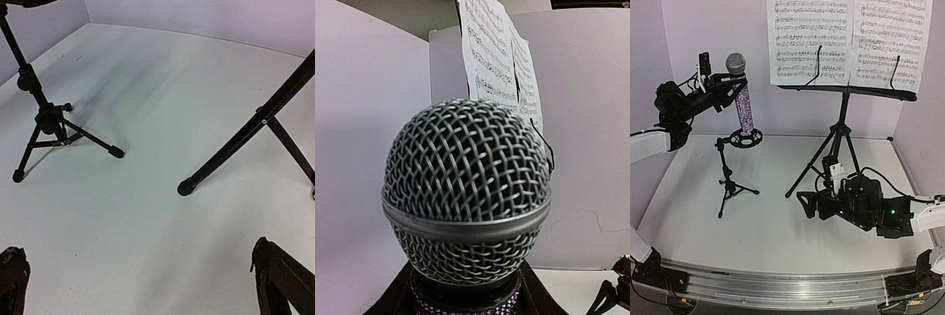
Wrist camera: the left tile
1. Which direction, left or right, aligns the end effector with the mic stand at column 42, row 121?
left
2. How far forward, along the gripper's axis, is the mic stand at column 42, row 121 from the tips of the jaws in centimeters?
27.5 centimetres
